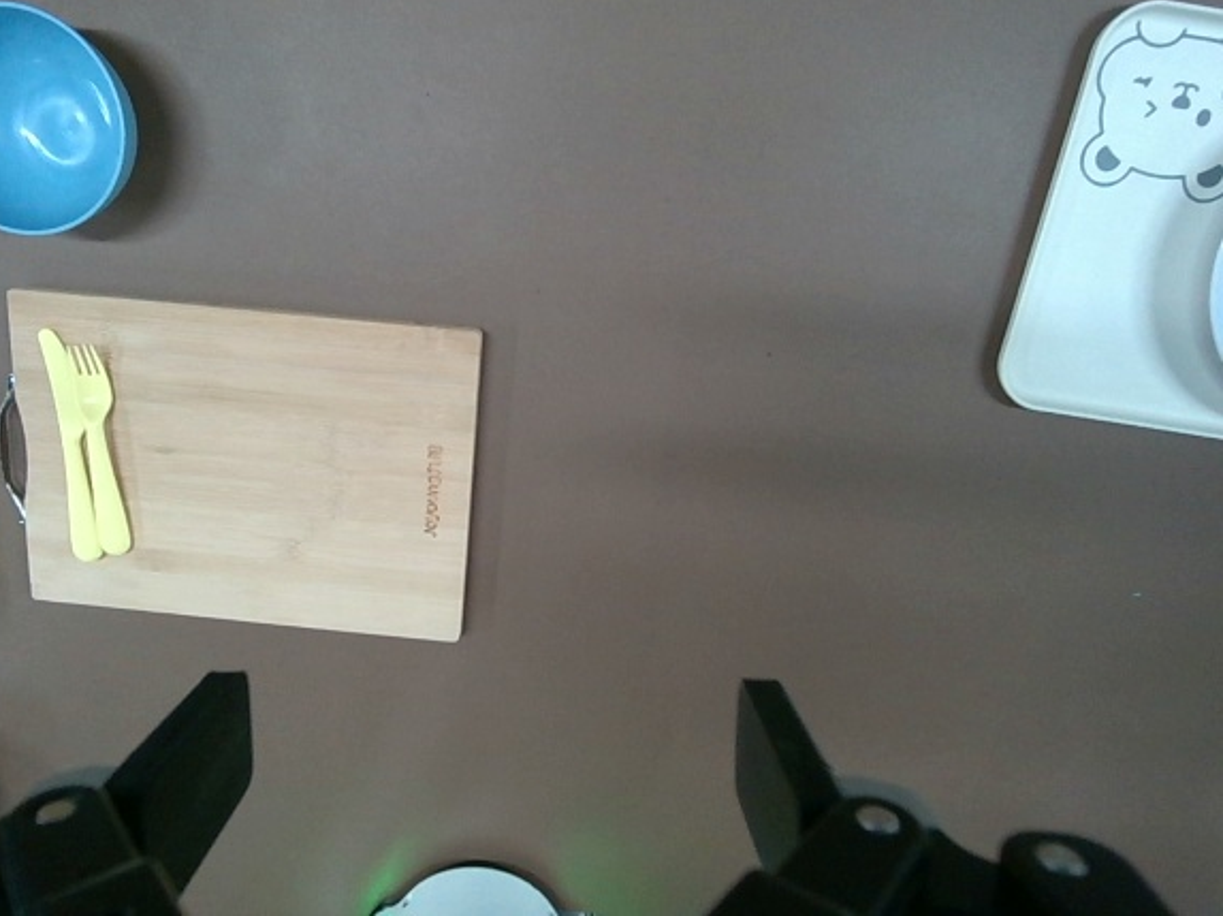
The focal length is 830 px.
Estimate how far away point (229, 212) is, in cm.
56.4
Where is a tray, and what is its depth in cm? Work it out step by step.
Pixel: (1106, 338)
Edges: (1110, 22), (1110, 421)
Span in pixels = 421 − 22 = 399 px
Real span ≈ 26.5 cm
Depth = focal length × real span / span in pixels = 830 × 26.5 / 399 = 55.1 cm
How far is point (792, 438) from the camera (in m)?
0.597
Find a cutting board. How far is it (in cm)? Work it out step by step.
Pixel: (295, 447)
Edges: (24, 446), (470, 486)
Span in pixels = √((470 − 24)² + (486 − 446)²) = 448 px
Real span ≈ 32.6 cm
Depth = focal length × real span / span in pixels = 830 × 32.6 / 448 = 60.4 cm
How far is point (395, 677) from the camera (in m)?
0.651
